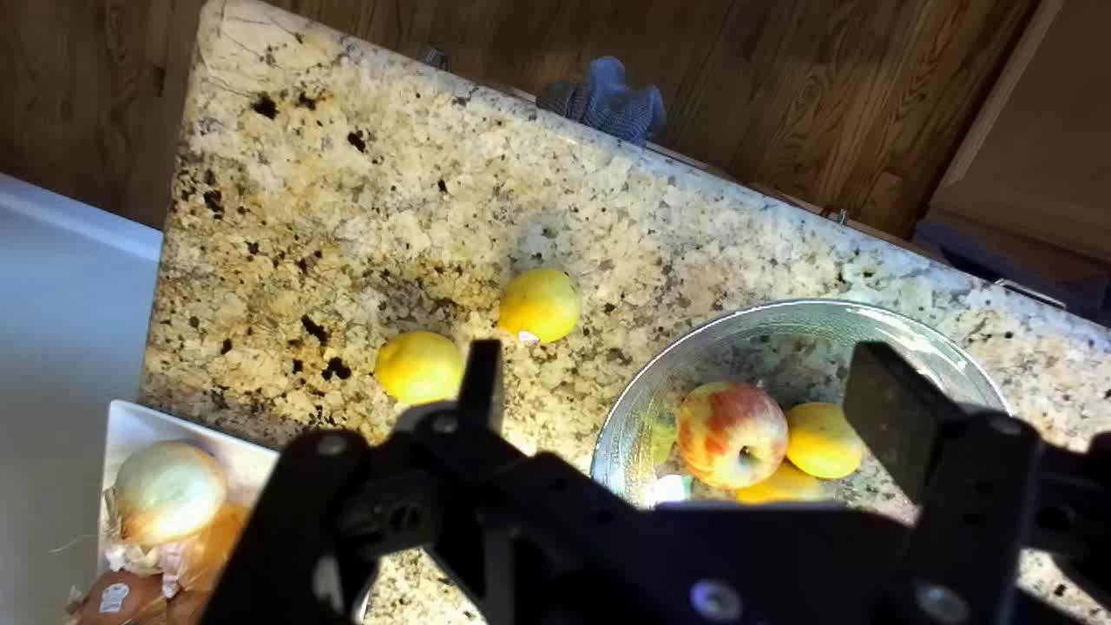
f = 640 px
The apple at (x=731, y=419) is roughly 8.0 centimetres across.
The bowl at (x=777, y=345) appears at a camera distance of 51.9 centimetres.
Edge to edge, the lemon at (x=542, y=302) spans 6.1 centimetres.
